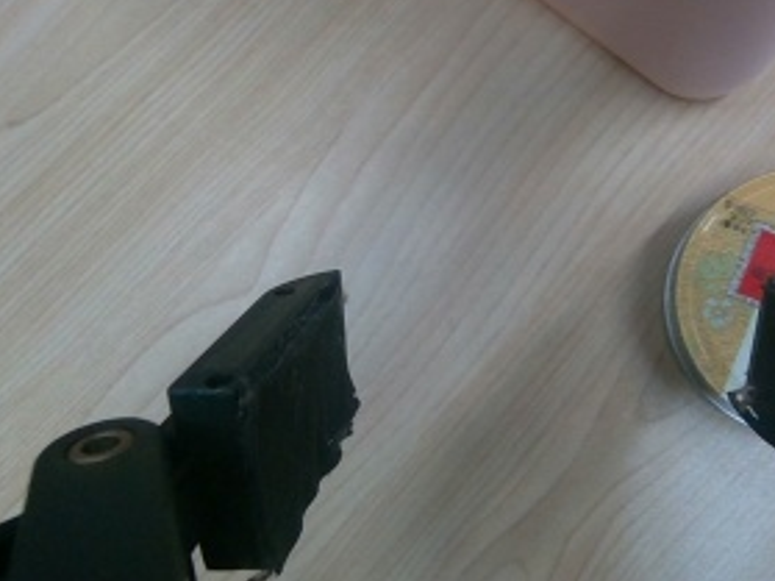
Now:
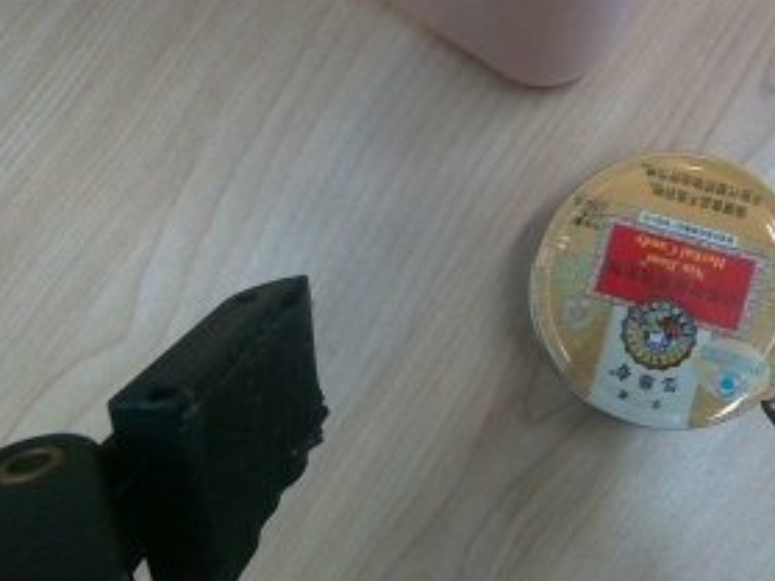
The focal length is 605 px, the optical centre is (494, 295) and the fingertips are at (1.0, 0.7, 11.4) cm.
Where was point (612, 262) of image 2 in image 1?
[756, 267]
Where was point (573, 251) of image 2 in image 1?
[719, 252]
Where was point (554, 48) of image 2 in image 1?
[706, 65]
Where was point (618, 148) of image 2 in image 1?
[756, 165]
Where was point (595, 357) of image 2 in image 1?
[732, 356]
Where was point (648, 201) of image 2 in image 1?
out of view
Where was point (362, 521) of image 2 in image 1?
[463, 499]
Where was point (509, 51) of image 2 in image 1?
[662, 63]
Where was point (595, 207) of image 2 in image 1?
[744, 212]
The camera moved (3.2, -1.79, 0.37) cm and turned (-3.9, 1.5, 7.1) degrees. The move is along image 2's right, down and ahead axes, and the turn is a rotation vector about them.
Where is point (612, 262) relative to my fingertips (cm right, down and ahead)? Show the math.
Same point in image 1: (756, 267)
Lens distortion: small
Without the rotation = (756, 267) rotated by (3.9, -1.5, -7.1) degrees = (731, 195)
Shift in x = 731 - 612 = 119 px
Pixels from centre = 731 - 494 = 237 px
Depth = (focal length · move right - pixels from centre · move ahead) / shift = (605 · 3.2 - 237 · 0.37) / 119 = (1936 - 87.69) / 119 = 1848.31 / 119 = 15.5 cm
Right of the camera = (x - centre x) · depth / focal length = (612 - 494) · 15.5 / 605 = 3.0 cm
Down from the camera = (y - centre y) · depth / focal length = (262 - 295) · 15.5 / 605 = -0.8 cm
Offset = (right, down, depth) - fingertips = (3.0, -0.8, 15.5) - (1.0, 0.7, 11.4) = (2.0, -1.5, 4.1) cm
Between the fingers? no
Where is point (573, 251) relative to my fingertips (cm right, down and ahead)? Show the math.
Same point in image 1: (719, 252)
Lens distortion: small
Without the rotation = (719, 252) rotated by (3.9, -1.5, -7.1) degrees = (693, 184)
Shift in x = 693 - 573 = 120 px
Pixels from centre = 693 - 494 = 199 px
Depth = (focal length · move right - pixels from centre · move ahead) / shift = (605 · 3.2 - 199 · 0.37) / 120 = (1936 - 73.63) / 120 = 1862.37 / 120 = 15.5 cm
Right of the camera = (x - centre x) · depth / focal length = (573 - 494) · 15.5 / 605 = 2.0 cm
Down from the camera = (y - centre y) · depth / focal length = (251 - 295) · 15.5 / 605 = -1.1 cm
Offset = (right, down, depth) - fingertips = (2.0, -1.1, 15.5) - (1.0, 0.7, 11.4) = (1.0, -1.8, 4.1) cm
Between the fingers? no
